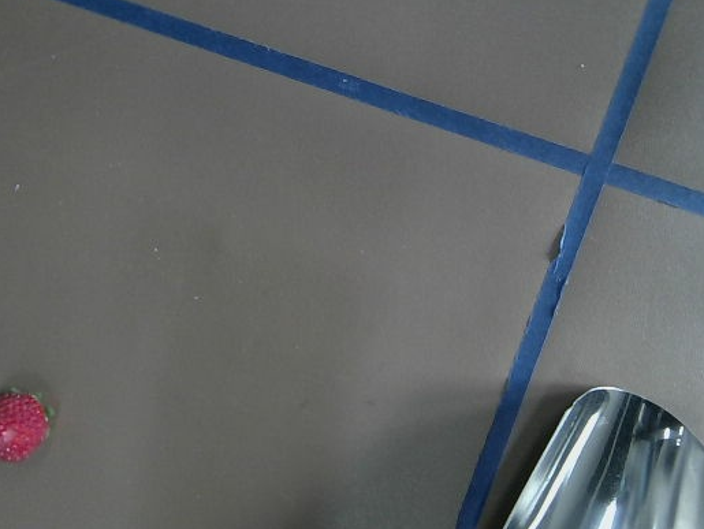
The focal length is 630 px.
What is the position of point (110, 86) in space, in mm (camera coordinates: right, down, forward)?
(-115, -84, 304)

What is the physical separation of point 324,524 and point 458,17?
24.9 centimetres

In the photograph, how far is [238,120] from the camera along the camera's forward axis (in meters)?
0.300

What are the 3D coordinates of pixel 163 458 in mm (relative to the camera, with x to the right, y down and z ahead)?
(-93, 95, 313)

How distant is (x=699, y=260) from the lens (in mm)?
287

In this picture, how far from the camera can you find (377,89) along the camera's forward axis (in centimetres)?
29.4

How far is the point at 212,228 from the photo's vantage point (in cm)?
30.4

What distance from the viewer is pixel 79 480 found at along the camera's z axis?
1.038 feet

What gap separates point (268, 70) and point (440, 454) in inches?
7.85

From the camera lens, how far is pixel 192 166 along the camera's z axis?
0.994ft

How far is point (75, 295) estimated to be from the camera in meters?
0.311

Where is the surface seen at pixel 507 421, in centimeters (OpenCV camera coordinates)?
(7.4, 7.5, 29.8)

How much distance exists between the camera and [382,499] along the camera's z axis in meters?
0.305

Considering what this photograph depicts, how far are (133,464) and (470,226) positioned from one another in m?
0.202

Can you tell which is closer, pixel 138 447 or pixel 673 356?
pixel 673 356

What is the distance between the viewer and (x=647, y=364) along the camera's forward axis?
292 mm

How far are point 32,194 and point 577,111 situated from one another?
0.857 feet

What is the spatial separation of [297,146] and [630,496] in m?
0.220

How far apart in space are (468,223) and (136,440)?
19.3 cm

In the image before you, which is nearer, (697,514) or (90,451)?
(697,514)
